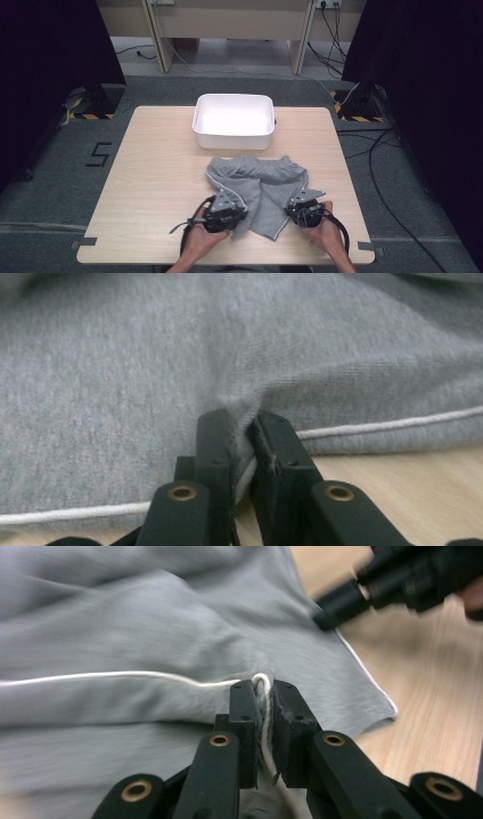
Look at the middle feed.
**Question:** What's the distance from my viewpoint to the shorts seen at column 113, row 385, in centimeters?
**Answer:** About 9.9 cm.

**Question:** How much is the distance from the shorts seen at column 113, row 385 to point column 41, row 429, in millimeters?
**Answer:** About 24 mm.

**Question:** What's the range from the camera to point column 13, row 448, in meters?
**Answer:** About 0.088 m.

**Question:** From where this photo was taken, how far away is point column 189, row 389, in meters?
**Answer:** About 0.101 m.

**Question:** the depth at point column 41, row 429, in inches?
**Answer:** About 3.6 in.

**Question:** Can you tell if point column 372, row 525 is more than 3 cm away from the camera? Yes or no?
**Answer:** Yes.

